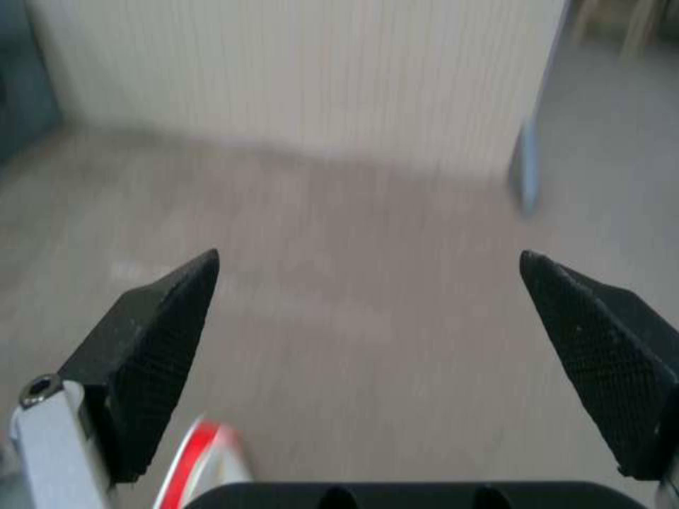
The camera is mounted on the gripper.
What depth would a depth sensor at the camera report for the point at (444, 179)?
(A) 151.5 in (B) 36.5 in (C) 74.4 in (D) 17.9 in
B
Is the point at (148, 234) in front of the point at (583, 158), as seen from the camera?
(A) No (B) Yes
B
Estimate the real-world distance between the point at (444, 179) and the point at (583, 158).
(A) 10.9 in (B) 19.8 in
B
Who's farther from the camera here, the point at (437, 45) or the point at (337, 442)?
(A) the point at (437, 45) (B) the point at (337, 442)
A
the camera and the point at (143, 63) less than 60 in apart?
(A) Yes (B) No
A
